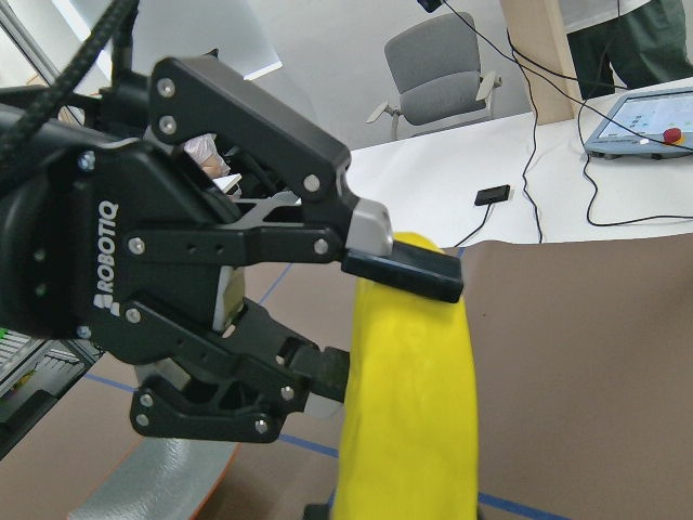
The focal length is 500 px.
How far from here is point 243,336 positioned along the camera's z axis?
0.183 metres

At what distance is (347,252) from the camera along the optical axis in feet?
0.495

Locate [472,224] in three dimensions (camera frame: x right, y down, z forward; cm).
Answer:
(27.1, -7.2, 107.8)

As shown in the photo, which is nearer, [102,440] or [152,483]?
[152,483]

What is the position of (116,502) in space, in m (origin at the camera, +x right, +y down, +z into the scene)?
(-0.313, 0.332, 0.677)

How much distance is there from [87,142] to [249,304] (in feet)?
0.255

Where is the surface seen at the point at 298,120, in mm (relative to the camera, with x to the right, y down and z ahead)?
(-14, -41, 148)

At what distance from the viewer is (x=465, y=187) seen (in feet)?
3.976

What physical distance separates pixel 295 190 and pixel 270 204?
0.019m

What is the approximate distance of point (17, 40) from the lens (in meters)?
0.979

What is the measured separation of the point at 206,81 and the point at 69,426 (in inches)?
42.76

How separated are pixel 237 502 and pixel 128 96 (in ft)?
2.014

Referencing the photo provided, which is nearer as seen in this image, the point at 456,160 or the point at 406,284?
the point at 406,284

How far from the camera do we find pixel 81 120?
18.7 cm

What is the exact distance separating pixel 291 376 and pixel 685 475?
436mm

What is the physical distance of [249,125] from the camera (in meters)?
0.142

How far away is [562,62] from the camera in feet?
3.781

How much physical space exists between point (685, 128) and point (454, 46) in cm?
141.4

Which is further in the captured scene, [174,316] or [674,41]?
[674,41]

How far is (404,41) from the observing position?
7.383ft

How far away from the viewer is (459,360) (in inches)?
5.30

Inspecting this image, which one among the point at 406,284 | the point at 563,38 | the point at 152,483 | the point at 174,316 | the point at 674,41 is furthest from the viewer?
the point at 674,41

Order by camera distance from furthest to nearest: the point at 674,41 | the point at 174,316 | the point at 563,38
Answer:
the point at 674,41
the point at 563,38
the point at 174,316
